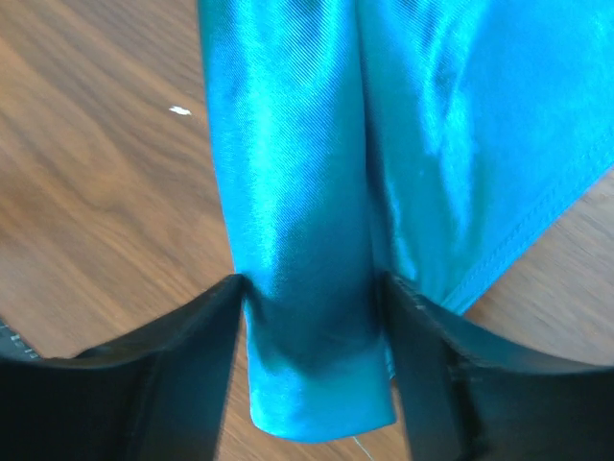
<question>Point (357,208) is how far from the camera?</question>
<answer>Somewhere near 126 mm.</answer>
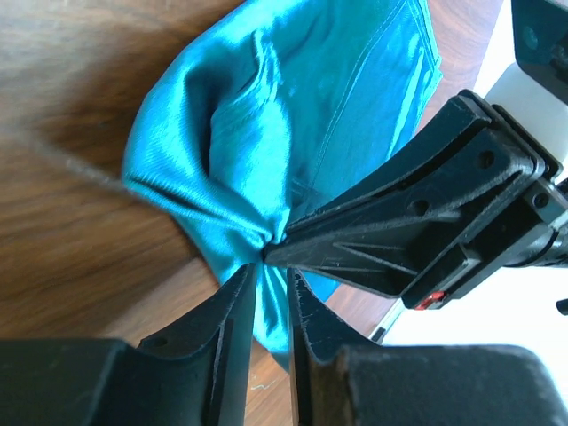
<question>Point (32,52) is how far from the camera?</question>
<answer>Somewhere near 80 mm.</answer>
